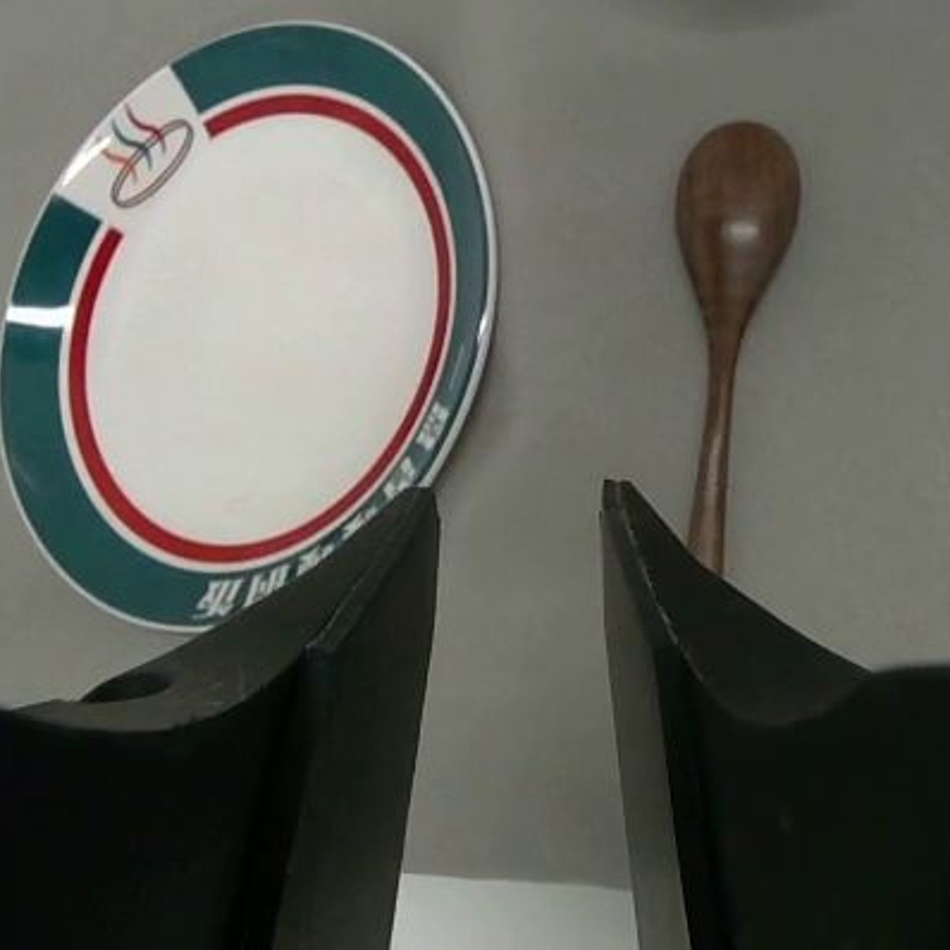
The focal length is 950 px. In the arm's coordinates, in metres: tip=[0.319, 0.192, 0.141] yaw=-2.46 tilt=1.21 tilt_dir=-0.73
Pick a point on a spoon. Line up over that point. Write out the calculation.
Spoon: pixel (741, 180)
Going straight down, the gripper lands at: (698, 568)
Gap right in the picture ≈ 0.021 m
Gap up in the picture ≈ 0.097 m
Picture right, in the arm's axes = (cos(yaw), sin(yaw)) = (cos(-2.46), sin(-2.46)) = (-0.777, -0.630)
Picture up, in the arm's axes = (-sin(yaw), cos(yaw)) = (0.630, -0.777)
Move = gap right * picture right + gap up * picture up = 0.021 * (-0.777, -0.630) + 0.097 * (0.630, -0.777) = (0.045, -0.089) m
New position = tip + move = (0.319, 0.192) + (0.045, -0.089) = (0.364, 0.103) m
Distance to move = sqrt(0.045^2 + (-0.089)^2) = 0.100 m
Already lined up (within 0.02 m)? 0.100 >= 0.02, so no
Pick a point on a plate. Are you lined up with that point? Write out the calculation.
Plate: pixel (247, 330)
Going straight down, the gripper lands at: (698, 568)
Gap right in the picture ≈ -0.148 m
Gap up in the picture ≈ 0.086 m
Picture right, in the arm's axes = (cos(yaw), sin(yaw)) = (cos(-2.46), sin(-2.46)) = (-0.777, -0.630)
Picture up, in the arm's axes = (-sin(yaw), cos(yaw)) = (0.630, -0.777)
Move = gap right * picture right + gap up * picture up = -0.148 * (-0.777, -0.630) + 0.086 * (0.630, -0.777) = (0.169, 0.026) m
New position = tip + move = (0.319, 0.192) + (0.169, 0.026) = (0.488, 0.218) m
Distance to move = sqrt(0.169^2 + 0.026^2) = 0.171 m
Lined up (within 0.02 m)? 0.171 >= 0.02, so no
